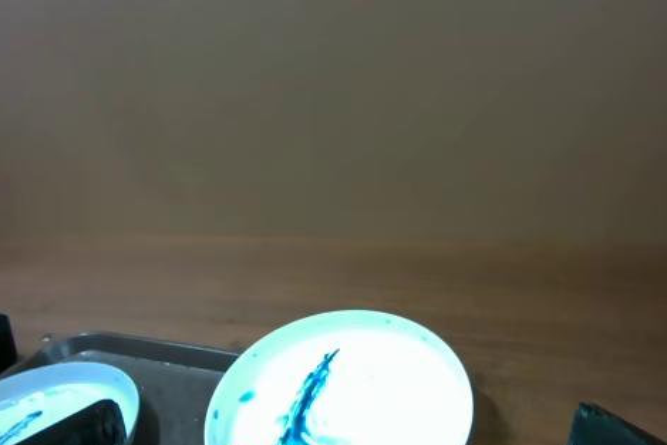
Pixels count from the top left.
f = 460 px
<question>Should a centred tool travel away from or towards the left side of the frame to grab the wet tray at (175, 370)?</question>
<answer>towards</answer>
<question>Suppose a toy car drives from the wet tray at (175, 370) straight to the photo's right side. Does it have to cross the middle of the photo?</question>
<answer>yes</answer>
